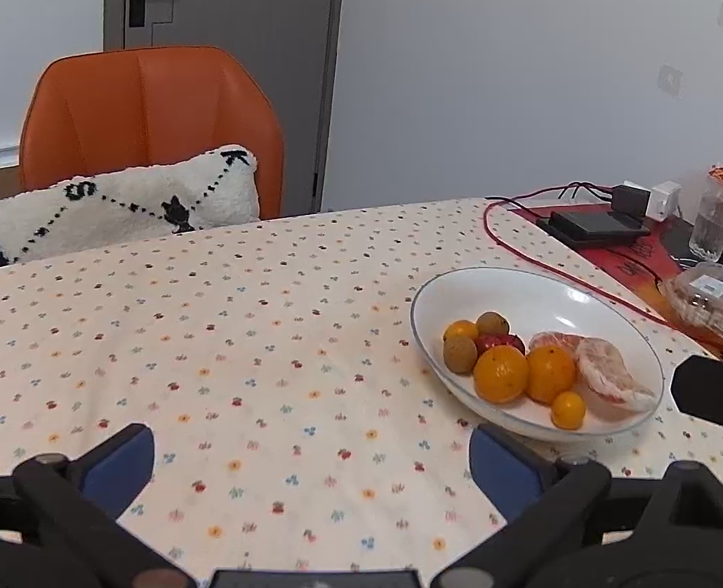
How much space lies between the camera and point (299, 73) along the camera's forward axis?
1.909 metres

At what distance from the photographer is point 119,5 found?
1416 mm

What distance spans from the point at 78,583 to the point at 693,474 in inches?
4.21

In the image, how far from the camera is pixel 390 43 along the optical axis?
164.7 centimetres

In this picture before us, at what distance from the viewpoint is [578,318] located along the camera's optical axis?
44.6 centimetres

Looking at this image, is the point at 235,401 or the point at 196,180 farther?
the point at 196,180

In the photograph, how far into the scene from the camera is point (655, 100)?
3.058 ft

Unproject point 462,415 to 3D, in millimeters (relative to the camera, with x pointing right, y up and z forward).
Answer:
(71, -84, 353)

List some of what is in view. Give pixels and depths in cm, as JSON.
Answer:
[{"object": "white plate", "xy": [583, 299], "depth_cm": 44.9}, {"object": "orange chair", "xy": [153, 132], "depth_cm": 87.0}, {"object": "white cushion", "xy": [125, 213], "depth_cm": 74.1}]

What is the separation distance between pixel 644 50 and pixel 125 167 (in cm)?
107.8

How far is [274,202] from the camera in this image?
0.959 metres

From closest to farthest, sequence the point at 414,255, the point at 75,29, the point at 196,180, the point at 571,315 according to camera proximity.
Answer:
the point at 571,315 → the point at 414,255 → the point at 196,180 → the point at 75,29

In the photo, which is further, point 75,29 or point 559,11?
point 75,29

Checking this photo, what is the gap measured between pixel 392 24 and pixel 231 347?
61.83 inches

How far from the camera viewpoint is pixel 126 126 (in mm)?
830

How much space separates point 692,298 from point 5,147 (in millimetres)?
1903

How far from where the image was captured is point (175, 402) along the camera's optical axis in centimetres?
32.3

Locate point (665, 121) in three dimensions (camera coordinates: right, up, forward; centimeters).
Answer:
(64.8, 36.1, 92.4)
